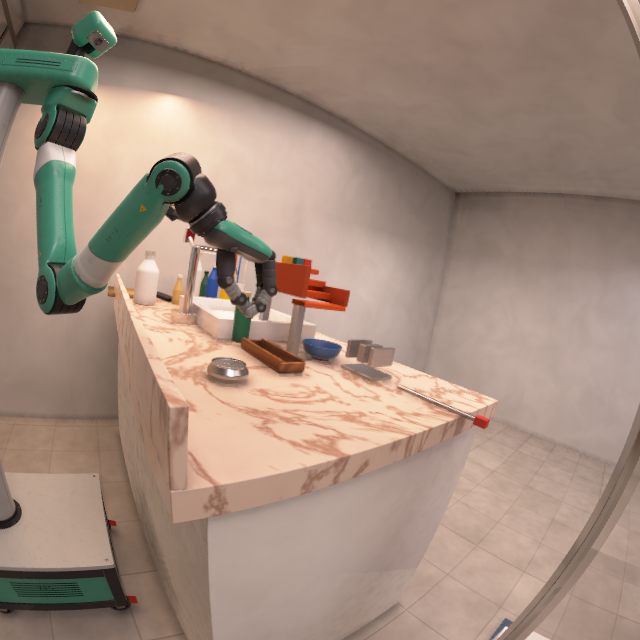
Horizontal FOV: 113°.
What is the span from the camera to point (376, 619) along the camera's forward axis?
0.812 metres

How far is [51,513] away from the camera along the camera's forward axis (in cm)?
64.7

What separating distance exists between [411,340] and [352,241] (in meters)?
1.483

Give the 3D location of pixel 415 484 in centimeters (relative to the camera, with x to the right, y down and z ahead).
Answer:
(21.3, 36.6, 63.6)

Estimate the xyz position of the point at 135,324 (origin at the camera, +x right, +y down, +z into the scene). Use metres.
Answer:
(-0.343, 0.008, 0.535)

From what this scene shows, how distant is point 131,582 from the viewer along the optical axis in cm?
75.0

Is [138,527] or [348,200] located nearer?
[138,527]

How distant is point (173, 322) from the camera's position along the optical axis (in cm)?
109.5

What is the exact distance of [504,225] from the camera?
3.184 m

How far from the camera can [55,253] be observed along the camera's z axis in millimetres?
494

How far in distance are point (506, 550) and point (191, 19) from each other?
3435 millimetres

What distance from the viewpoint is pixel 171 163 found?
385 mm

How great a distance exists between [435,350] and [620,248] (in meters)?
2.522

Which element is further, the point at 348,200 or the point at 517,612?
the point at 348,200

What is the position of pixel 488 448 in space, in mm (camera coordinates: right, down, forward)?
(1476, 1125, 2418)

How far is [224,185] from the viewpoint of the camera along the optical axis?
79.55 inches

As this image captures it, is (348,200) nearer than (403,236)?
Yes

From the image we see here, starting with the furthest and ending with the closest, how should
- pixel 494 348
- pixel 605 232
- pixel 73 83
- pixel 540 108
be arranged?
pixel 494 348
pixel 605 232
pixel 540 108
pixel 73 83

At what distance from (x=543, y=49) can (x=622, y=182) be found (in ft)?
5.837

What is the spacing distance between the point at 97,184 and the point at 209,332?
1.397 meters

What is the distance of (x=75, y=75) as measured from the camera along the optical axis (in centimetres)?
43.9

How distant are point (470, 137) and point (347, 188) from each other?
118.8cm

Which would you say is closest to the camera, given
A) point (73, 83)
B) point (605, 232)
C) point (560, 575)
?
point (560, 575)
